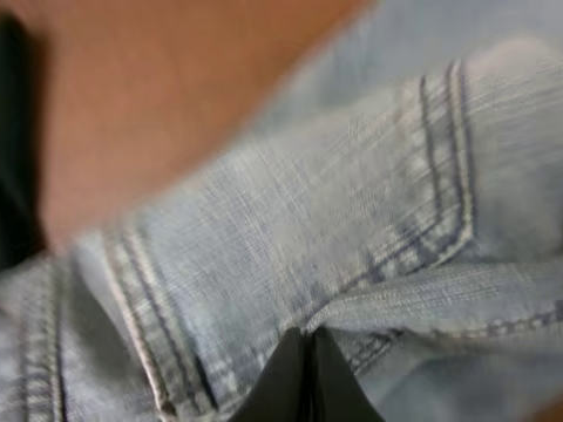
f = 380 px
At what distance from the camera does point <123, 352> appear in centimetres? Answer in JSON. Answer: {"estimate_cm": 19.5}
So how far away from us is point <260, 34> in this picture in centimetres? Answer in JSON. Answer: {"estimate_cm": 19.9}
Measured from the camera, is point <42, 155> farther than point <221, 394>? Answer in JSON. Answer: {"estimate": true}
